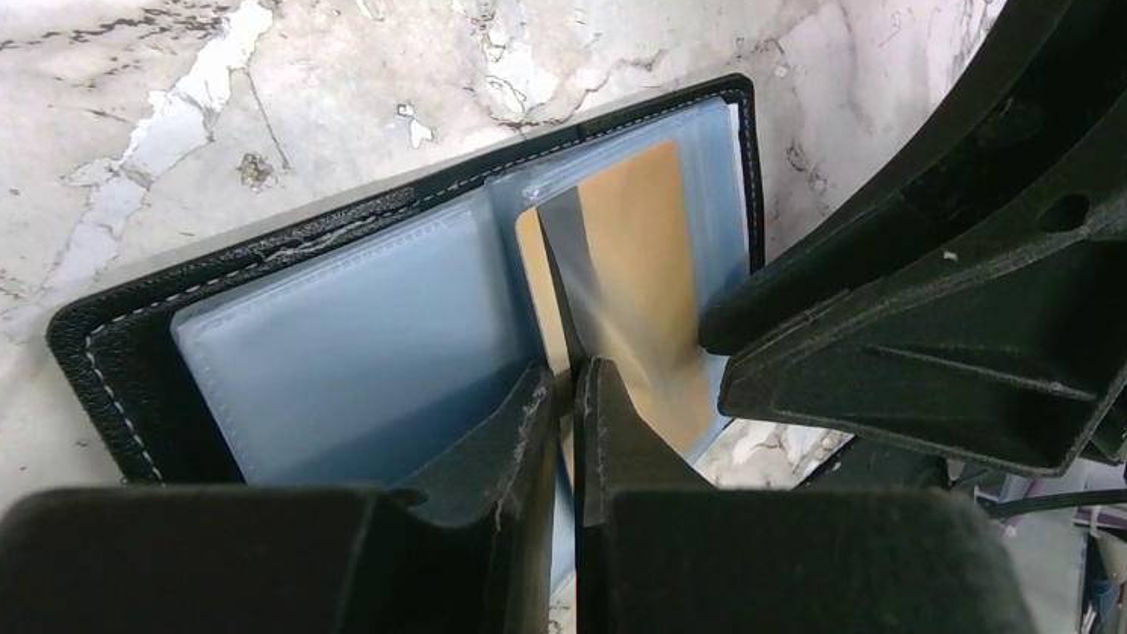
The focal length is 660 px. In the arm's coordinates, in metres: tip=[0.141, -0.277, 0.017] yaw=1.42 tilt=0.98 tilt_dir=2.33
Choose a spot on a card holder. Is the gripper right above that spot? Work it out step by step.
Card holder: pixel (120, 335)
Going straight down, the gripper lands at: (551, 366)
Gap right in the image ≈ -0.082 m
Gap up in the image ≈ 0.021 m
Image right, in the arm's axes = (cos(yaw), sin(yaw)) = (cos(1.42), sin(1.42)) = (0.150, 0.989)
Image up, in the arm's axes = (-sin(yaw), cos(yaw)) = (-0.989, 0.150)
Move = gap right * image right + gap up * image up = -0.082 * (0.150, 0.989) + 0.021 * (-0.989, 0.150) = (-0.033, -0.078) m
Target = tip + move = (0.141, -0.277) + (-0.033, -0.078) = (0.108, -0.355) m
Length of the move = sqrt((-0.033)^2 + (-0.078)^2) = 0.085 m
Lined up (within 0.02 m)? 0.085 >= 0.02, so no
